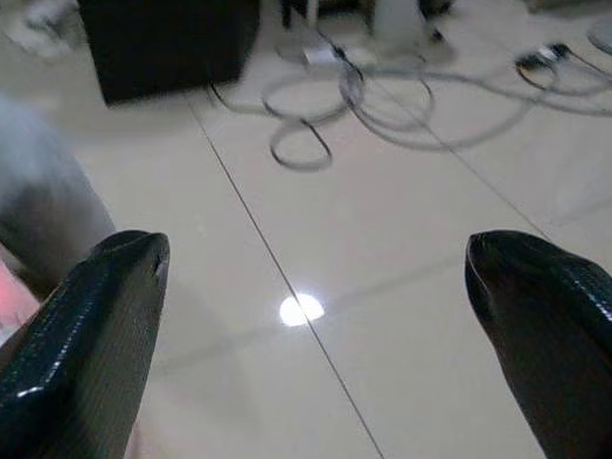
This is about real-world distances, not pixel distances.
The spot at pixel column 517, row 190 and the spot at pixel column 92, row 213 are 879 mm apart.
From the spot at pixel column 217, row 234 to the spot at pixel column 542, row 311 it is 893 mm.
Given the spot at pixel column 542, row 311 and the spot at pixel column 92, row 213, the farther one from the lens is the spot at pixel column 92, row 213.
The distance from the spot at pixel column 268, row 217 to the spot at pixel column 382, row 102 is 531 mm.
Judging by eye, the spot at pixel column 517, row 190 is 1076 mm from the camera.
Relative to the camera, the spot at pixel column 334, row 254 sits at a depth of 932 mm.
